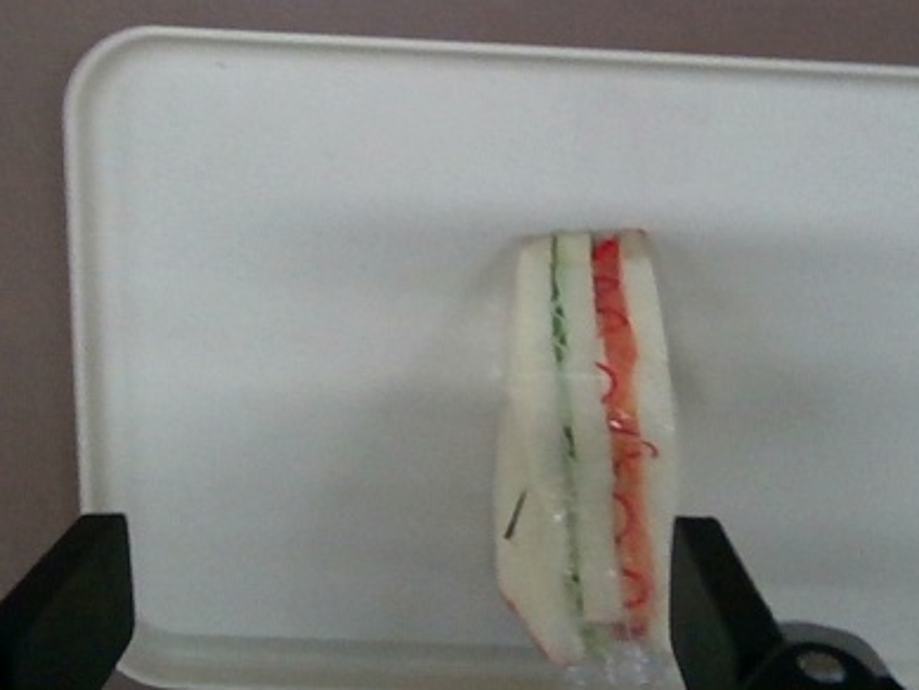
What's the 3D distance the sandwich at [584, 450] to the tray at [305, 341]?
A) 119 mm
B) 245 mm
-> A)
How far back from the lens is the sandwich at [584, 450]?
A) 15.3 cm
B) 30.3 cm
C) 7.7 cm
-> B)
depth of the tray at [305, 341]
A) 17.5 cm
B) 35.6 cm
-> B)
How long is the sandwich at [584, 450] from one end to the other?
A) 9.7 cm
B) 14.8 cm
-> B)
